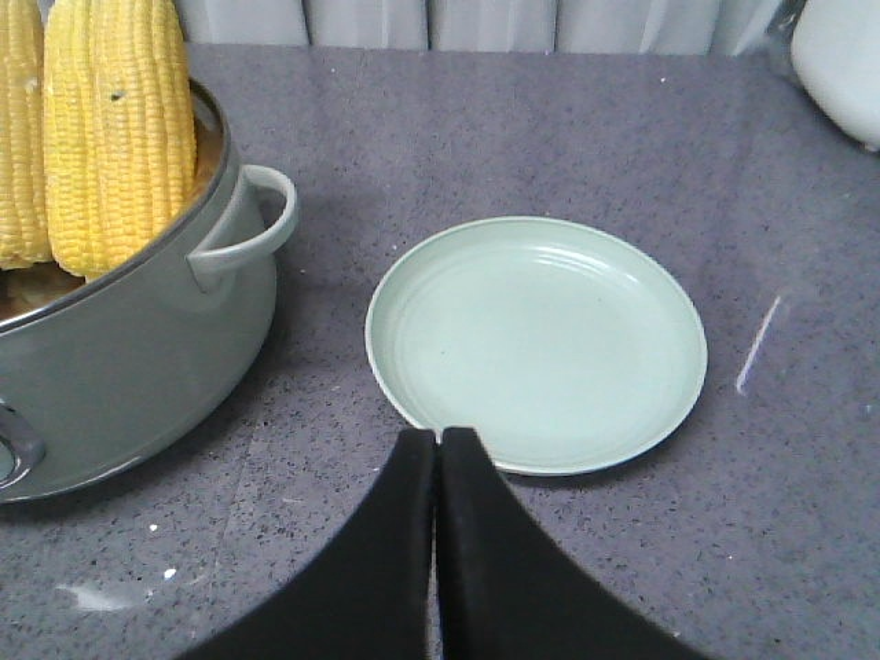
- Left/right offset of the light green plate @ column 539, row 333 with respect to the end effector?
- The lateral move that lines the hand up with the light green plate @ column 539, row 333 is 6.4 centimeters to the right.
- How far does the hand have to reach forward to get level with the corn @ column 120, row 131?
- Ignoring sideways offset, the corn @ column 120, row 131 is ahead of the fingertips along the gripper's pointing direction by 24.1 centimeters.
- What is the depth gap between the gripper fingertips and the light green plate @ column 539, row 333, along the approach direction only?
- The remaining forward travel before the fingers are even with the light green plate @ column 539, row 333 is 28.3 centimeters.
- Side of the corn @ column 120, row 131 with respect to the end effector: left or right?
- With the gripper as reference, the corn @ column 120, row 131 sits to the left.
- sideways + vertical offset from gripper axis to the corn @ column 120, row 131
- To center the corn @ column 120, row 131 on the tool axis, the gripper moves 15.1 centimeters to the left and 3.1 centimeters up.
